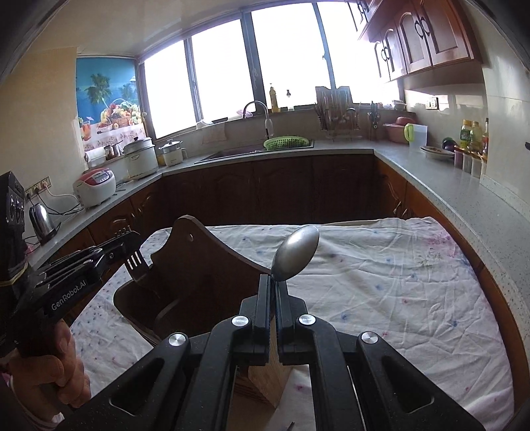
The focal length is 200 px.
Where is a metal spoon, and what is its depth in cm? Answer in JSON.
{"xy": [296, 255], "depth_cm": 10.6}
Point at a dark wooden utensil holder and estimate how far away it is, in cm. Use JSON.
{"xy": [185, 264], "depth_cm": 15.7}
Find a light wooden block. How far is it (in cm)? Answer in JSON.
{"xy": [265, 378], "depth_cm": 11.4}
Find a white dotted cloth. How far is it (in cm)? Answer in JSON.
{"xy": [380, 281], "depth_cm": 27.6}
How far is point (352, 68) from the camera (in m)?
1.249
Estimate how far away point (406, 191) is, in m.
0.614
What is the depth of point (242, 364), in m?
0.067
